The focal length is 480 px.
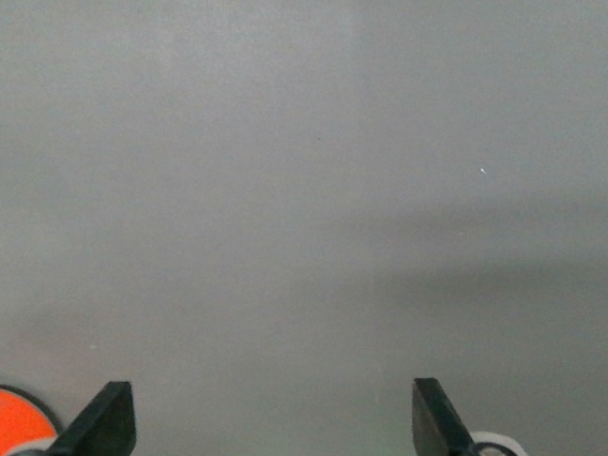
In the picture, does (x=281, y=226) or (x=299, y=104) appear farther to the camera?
(x=281, y=226)

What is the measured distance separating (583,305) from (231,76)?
1.629 feet

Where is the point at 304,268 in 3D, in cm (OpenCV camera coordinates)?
(0.1, 5.0, 58.8)

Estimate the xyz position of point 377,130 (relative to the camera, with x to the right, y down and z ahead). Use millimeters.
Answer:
(83, -110, 539)

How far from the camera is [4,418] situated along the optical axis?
61.2 centimetres

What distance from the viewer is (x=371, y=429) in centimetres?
63.8

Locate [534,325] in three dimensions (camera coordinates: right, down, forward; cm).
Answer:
(28.3, 12.0, 58.3)

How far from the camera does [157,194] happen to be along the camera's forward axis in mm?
578

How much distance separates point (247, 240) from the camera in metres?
0.58

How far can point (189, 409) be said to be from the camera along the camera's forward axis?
653mm

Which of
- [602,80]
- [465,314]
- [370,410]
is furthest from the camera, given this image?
[370,410]

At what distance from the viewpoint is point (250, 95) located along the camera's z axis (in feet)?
1.77

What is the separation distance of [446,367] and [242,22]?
0.48 metres

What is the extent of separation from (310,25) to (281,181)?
0.17 metres

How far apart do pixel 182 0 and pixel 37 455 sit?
51.0 centimetres

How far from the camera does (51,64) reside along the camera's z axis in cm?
54.7

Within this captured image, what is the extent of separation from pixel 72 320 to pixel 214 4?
0.44 meters

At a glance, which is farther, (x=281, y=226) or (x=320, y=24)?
(x=281, y=226)

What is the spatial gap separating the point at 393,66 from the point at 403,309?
0.941 feet

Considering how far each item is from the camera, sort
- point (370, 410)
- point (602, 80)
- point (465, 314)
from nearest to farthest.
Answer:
point (602, 80), point (465, 314), point (370, 410)

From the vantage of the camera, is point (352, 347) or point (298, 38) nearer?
point (298, 38)

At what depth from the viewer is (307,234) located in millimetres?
576

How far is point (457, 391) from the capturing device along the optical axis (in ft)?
2.01
